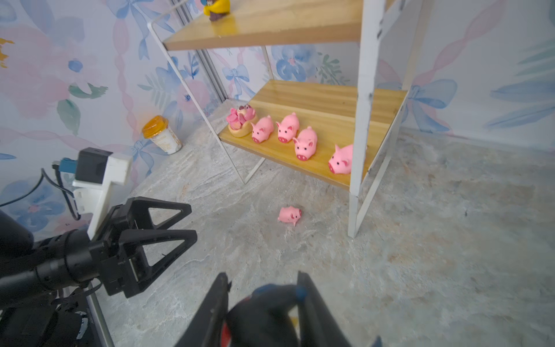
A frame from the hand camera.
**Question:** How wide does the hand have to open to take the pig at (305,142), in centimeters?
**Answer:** about 3.9 centimeters

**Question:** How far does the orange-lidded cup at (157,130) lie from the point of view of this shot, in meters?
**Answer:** about 0.643 meters

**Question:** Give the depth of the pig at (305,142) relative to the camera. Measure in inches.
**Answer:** about 11.1 inches

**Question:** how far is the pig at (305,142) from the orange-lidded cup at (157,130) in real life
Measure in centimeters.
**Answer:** about 55.6 centimeters

